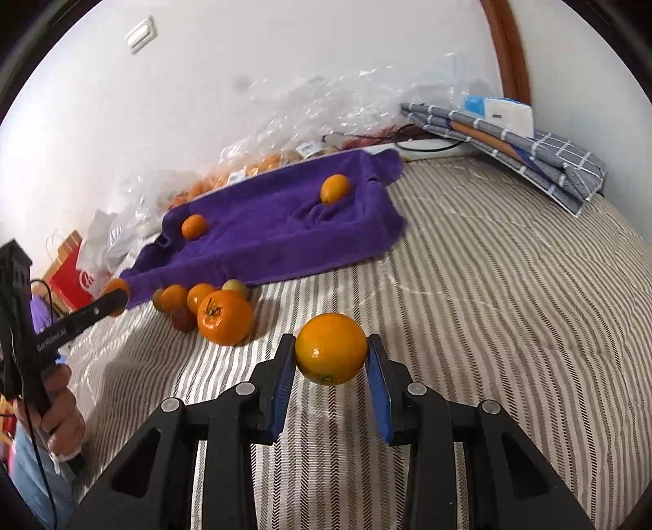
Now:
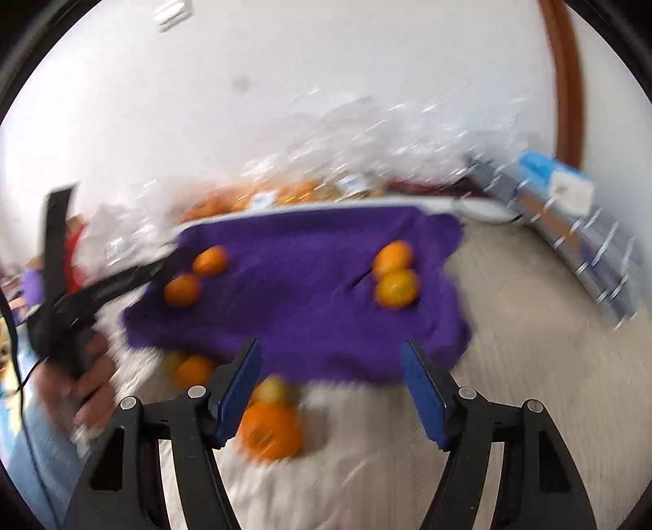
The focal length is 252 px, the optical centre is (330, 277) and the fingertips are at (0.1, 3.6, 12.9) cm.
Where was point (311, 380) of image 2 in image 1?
[268, 279]
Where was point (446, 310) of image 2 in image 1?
[372, 200]
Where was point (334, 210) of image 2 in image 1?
[291, 167]
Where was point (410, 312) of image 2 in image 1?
[346, 210]
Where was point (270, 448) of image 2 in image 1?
[219, 323]
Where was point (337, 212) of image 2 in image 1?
[294, 168]
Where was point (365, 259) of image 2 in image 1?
[316, 193]
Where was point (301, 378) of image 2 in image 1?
[260, 279]
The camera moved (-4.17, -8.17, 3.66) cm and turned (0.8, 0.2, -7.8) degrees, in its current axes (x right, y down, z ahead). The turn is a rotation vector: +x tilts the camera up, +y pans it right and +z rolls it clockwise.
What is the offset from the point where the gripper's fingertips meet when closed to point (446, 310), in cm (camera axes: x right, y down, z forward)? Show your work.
In image 1: (372, 200)
Lens distortion: small
Without the rotation = (372, 200) rotated by (-0.8, -0.2, 7.8) degrees = (381, 210)
Disparity in y = 210 - 310 = -100 px
Pixels from centre = 210 - 277 = -67 px
Depth = (focal length × move down - pixels from centre × move ahead) / disparity = (252 × (-8.17) - (-67) × 3.66) / (-100) = (-2058.84 - (-245.22)) / (-100) = -1813.62 / (-100) = 18.1 cm
Right of the camera ≈ 9.1 cm
Down from the camera ≈ 2.6 cm
From the fingertips = (right, down, depth) - fingertips = (9.1, 2.6, 18.1) - (0.1, 3.6, 12.9) = (9.0, -1.0, 5.2) cm
If I closed now, would that point be between the fingertips? no
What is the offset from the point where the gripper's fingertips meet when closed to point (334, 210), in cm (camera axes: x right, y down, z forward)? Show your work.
In image 1: (291, 167)
Lens distortion: too large to triangulate
Depth by eye ≈ 31.6 cm
Right of the camera = (x - centre x) × depth / focal length = (334 - 330) × 31.6 / 252 = 0.5 cm
Down from the camera = (y - centre y) × depth / focal length = (210 - 277) × 31.6 / 252 = -8.4 cm
From the fingertips = (right, down, depth) - fingertips = (0.5, -8.4, 31.6) - (0.1, 3.6, 12.9) = (0.4, -12.0, 18.7) cm
If I closed now, would that point be between the fingertips? no
